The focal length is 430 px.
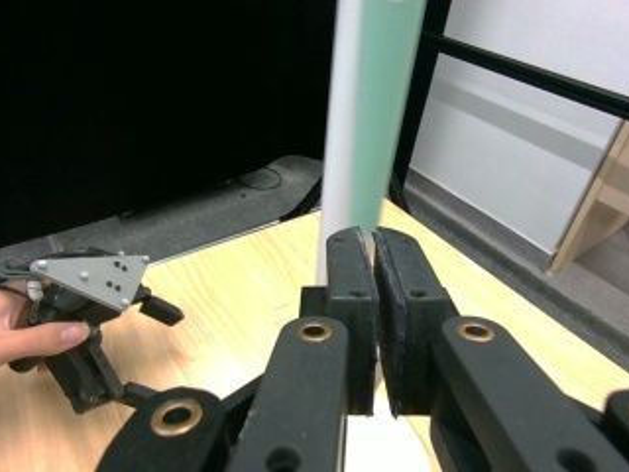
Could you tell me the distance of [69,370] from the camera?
0.348 m

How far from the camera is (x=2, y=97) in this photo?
3.811ft

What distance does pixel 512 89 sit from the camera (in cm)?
140.6

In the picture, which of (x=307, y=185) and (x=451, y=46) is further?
(x=307, y=185)

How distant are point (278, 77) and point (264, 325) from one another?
4.340ft

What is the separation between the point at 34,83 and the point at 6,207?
0.398m

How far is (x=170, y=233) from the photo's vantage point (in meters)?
1.538

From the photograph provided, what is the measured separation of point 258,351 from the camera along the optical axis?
0.468 metres

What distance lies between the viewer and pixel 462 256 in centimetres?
61.7

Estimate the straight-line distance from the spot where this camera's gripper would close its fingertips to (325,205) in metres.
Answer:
0.069

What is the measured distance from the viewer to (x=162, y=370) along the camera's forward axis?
443 mm

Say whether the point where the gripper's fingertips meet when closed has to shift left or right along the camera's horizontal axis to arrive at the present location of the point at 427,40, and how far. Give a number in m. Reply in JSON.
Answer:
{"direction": "right", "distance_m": 0.327}

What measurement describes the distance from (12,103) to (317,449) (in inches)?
57.06

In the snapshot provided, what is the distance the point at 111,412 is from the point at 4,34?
1.118 meters

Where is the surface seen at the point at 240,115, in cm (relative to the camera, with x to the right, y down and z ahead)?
(-27.4, -45.4, 161.3)

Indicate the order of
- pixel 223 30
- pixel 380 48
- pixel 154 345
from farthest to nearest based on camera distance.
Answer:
pixel 223 30 > pixel 154 345 > pixel 380 48

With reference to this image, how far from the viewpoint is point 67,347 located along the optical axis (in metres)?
0.341

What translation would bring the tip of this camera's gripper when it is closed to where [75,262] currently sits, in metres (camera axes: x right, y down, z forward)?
(-0.194, 0.014, 0.218)

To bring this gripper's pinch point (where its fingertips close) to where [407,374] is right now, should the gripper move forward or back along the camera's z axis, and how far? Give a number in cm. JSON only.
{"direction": "back", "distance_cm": 3.3}

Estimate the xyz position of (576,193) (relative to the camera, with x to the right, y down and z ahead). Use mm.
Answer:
(850, -137, 1344)

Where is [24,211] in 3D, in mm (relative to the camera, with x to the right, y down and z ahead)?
(-904, -77, 1362)

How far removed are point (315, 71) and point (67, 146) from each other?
0.924m

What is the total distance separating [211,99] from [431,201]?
3.253ft

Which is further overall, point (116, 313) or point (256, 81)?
point (256, 81)

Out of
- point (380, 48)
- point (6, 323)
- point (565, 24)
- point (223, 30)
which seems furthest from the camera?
point (223, 30)

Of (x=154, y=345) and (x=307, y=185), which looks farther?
(x=307, y=185)

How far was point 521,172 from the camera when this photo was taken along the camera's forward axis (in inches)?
58.26
